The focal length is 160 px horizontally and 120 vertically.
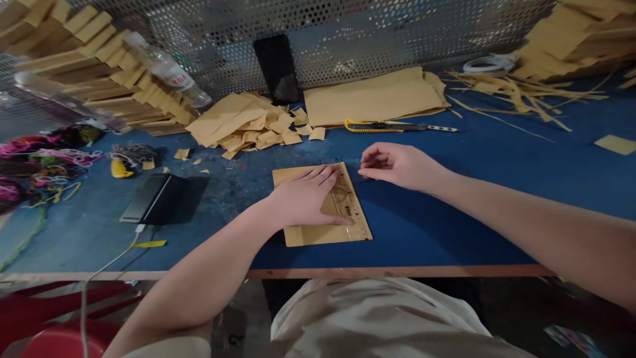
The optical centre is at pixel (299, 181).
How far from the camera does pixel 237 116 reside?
401 millimetres

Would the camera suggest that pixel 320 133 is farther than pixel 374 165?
Yes

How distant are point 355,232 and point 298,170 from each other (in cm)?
17.0

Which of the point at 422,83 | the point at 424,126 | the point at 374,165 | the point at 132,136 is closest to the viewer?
the point at 374,165

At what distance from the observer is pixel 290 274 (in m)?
0.244

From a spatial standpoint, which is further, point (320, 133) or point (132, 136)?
point (132, 136)

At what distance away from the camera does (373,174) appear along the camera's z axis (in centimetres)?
24.8

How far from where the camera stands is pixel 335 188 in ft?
0.966

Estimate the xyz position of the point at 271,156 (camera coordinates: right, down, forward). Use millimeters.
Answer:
(-65, -76, 366)

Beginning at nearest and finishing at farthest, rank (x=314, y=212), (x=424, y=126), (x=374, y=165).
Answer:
(x=314, y=212)
(x=374, y=165)
(x=424, y=126)

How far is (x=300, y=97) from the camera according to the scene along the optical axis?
446 millimetres

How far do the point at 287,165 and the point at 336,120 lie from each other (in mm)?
184

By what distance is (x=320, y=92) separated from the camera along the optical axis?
1.426ft

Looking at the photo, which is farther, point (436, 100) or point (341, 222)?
point (436, 100)

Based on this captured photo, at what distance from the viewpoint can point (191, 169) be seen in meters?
0.391

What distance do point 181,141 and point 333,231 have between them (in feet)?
1.706

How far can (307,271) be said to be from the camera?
242 millimetres

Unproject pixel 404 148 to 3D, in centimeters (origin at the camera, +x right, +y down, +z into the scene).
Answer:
(15.2, -6.2, 22.9)

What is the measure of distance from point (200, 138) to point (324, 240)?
1.352ft

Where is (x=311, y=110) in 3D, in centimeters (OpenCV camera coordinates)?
(2.8, -23.7, 40.5)

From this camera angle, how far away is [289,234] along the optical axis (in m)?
0.265

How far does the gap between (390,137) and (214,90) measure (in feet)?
1.694

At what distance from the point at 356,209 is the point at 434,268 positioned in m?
0.138
